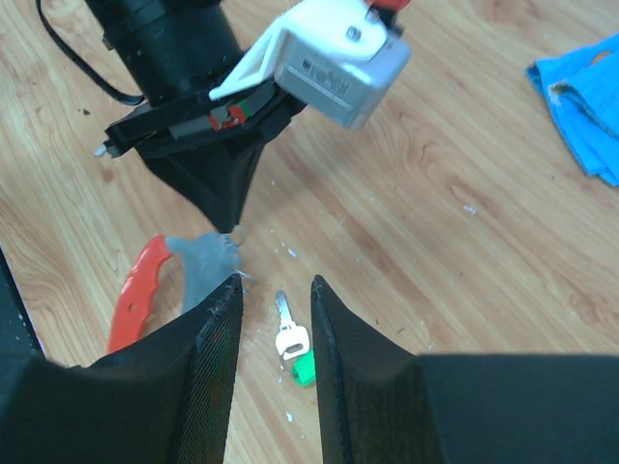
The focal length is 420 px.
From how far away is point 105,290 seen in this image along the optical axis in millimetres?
344

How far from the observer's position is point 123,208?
376mm

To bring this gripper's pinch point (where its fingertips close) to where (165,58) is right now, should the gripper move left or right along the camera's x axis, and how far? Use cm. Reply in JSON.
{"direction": "left", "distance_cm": 5.3}

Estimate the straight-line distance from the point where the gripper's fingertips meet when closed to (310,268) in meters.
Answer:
0.193

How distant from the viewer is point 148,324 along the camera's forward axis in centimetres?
33.0

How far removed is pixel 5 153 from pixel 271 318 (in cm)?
33.1

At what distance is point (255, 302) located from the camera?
0.333 meters

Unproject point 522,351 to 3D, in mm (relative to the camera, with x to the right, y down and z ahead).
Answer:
(159, 89, 317)

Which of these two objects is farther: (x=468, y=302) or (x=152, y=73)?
(x=468, y=302)

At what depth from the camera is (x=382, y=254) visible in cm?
34.2

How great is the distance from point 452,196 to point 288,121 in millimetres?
204

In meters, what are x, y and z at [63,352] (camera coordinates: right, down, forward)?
(-0.198, 0.097, 0.325)

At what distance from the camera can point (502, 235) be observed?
1.124ft

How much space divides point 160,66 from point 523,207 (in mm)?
300

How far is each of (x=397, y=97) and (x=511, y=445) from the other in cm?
40.9

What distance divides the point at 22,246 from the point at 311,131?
28.7 cm

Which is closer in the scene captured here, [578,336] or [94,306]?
[578,336]

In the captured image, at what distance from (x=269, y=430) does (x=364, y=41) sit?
0.259m

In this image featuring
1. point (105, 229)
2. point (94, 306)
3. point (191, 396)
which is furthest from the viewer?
point (105, 229)

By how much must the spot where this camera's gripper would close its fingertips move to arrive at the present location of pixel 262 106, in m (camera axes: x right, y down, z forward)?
(-0.009, -0.075, 0.039)

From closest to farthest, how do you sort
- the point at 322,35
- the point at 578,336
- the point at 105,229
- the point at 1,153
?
the point at 322,35
the point at 578,336
the point at 105,229
the point at 1,153

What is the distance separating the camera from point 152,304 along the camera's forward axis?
336 mm

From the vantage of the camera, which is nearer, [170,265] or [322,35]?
[322,35]

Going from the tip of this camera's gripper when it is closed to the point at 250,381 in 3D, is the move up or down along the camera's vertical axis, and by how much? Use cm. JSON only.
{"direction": "down", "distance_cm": 9.3}

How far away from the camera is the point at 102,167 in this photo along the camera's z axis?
0.396 m

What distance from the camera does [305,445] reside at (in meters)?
0.289

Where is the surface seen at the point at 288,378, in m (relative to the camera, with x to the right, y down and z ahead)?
(-0.016, 0.108, 0.307)
